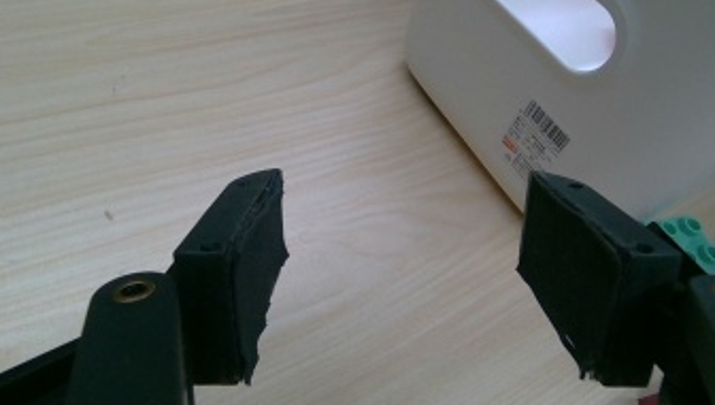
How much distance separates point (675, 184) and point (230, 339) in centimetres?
18.2

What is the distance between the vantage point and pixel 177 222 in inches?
8.13

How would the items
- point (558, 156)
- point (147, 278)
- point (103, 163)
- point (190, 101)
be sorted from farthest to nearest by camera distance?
1. point (190, 101)
2. point (103, 163)
3. point (558, 156)
4. point (147, 278)

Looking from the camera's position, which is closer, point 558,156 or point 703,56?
point 703,56

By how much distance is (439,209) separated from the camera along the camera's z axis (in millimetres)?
235

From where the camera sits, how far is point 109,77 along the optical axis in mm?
246

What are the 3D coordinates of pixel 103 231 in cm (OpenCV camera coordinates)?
(-10.8, 1.2, 19.9)

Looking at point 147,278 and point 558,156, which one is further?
point 558,156

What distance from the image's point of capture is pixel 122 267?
19.1 centimetres

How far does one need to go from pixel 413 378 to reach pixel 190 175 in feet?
0.446

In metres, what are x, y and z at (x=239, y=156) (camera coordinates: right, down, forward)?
(-0.059, -0.023, 0.232)

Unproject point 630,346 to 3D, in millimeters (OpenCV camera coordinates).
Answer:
(44, 23, 73)

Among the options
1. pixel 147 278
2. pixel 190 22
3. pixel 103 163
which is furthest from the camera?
pixel 190 22

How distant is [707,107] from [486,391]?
13.1cm

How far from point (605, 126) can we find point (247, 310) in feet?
0.501

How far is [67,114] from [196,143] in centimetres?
6.5

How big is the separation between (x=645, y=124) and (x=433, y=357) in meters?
0.120

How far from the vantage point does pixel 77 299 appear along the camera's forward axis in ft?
0.596

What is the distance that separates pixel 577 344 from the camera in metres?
0.082

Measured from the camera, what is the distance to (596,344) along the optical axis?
76mm

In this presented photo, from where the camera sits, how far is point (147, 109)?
0.782 feet

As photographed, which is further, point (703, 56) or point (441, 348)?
point (441, 348)

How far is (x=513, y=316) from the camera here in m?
0.209
